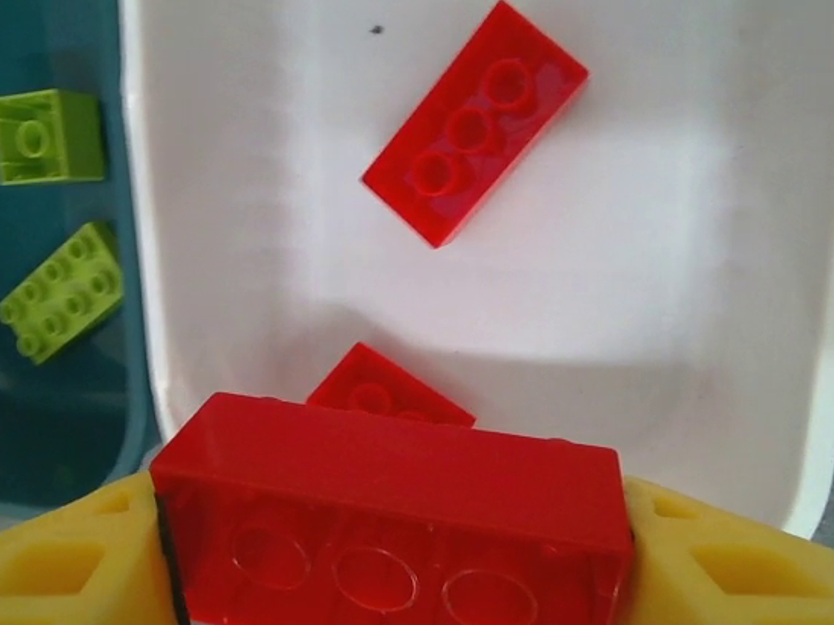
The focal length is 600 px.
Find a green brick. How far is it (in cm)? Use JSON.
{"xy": [73, 291], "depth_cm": 23.6}
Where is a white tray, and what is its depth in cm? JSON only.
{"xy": [647, 295], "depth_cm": 18.0}
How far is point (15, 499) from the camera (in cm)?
19.7
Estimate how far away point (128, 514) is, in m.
0.08
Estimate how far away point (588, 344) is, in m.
0.19
